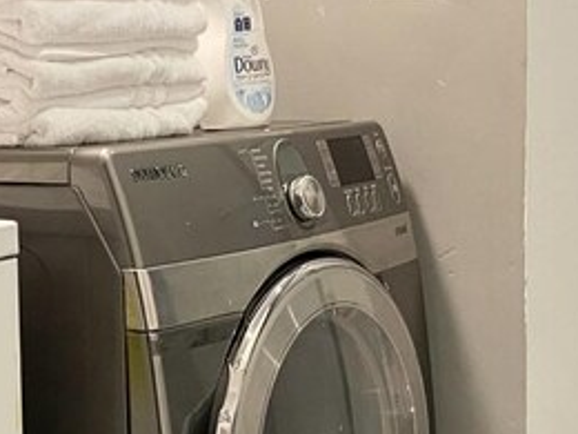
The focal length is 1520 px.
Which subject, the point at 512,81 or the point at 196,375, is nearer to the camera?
the point at 196,375

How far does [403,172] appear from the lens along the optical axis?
7.16 ft

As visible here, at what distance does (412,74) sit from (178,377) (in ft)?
2.35

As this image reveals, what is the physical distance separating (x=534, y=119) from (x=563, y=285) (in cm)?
27

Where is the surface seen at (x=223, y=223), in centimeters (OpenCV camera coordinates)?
(-7, 1, 173)

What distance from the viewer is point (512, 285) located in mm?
2116

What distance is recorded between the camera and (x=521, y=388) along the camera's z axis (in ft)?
6.98

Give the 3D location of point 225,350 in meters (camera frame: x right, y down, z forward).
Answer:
(-0.07, 0.15, 1.69)

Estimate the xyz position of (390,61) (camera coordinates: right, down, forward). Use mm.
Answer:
(144, -222, 2179)

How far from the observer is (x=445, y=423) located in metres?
2.19

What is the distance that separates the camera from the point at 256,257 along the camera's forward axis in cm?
176

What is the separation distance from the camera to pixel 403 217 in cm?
210

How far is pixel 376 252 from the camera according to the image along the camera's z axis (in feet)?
6.60

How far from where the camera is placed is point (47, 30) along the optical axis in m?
1.70

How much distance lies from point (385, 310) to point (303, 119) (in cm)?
41

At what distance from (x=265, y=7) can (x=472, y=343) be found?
1.94 feet

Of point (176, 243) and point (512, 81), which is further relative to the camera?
point (512, 81)

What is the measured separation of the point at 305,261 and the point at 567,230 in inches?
21.2

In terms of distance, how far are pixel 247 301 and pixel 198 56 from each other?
0.42 metres

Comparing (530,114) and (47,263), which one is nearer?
(47,263)

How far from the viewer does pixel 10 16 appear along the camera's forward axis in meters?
1.72
